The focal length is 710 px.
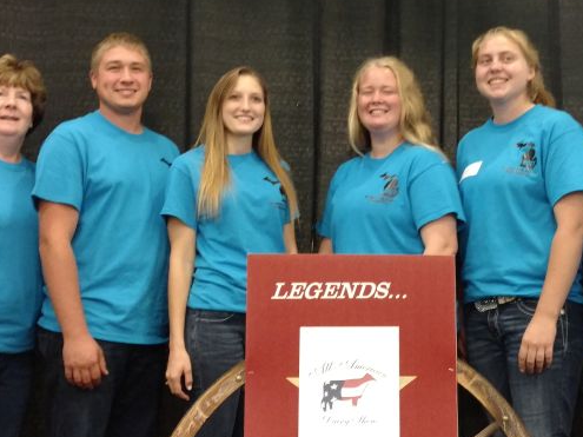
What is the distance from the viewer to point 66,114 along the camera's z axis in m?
2.22

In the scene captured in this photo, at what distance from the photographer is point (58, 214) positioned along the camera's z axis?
1.76m

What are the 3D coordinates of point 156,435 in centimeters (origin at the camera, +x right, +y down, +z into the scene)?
(-36, 58, 193)

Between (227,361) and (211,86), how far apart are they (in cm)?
92

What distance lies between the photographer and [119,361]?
178cm

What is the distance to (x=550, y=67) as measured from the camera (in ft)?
7.08

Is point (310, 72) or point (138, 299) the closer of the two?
point (138, 299)

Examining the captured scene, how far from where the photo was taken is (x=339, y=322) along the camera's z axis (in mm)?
1089

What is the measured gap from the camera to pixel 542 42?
217 centimetres

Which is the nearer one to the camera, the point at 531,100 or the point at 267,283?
the point at 267,283

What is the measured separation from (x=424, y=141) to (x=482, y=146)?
0.15 meters

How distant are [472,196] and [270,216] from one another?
1.69ft

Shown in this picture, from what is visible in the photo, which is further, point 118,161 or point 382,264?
point 118,161

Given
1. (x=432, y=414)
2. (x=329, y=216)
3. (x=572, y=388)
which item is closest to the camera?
(x=432, y=414)

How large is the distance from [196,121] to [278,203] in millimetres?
502

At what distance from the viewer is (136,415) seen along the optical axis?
189 centimetres

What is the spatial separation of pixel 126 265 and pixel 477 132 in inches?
38.1

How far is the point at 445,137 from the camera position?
7.09 ft

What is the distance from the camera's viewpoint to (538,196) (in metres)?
1.66

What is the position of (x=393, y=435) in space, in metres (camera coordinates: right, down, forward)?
(0.16, 0.33, 1.07)

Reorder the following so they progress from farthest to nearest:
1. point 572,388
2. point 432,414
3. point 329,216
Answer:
point 329,216, point 572,388, point 432,414

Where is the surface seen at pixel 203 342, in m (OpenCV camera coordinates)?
(-0.21, 0.29, 1.68)

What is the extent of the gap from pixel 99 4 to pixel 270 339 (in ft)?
5.04
